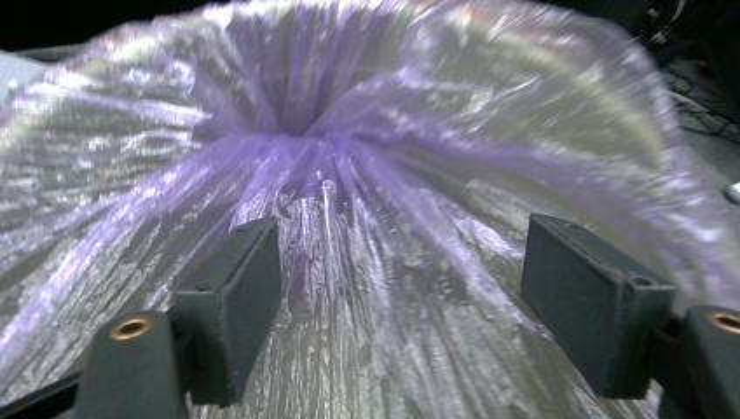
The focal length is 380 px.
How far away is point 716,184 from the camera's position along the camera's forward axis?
1.311 m

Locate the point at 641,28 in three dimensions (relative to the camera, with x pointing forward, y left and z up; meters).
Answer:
(1.397, -1.009, 0.671)

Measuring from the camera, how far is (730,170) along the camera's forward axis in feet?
4.437

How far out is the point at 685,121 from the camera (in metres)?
1.480

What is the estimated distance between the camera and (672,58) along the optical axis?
1625 millimetres

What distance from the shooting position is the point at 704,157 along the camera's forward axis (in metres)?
1.378

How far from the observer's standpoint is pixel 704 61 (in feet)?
5.367

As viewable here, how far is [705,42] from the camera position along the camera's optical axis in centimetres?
153.2

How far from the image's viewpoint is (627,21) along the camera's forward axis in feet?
4.158

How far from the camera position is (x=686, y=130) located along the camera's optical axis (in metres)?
1.455
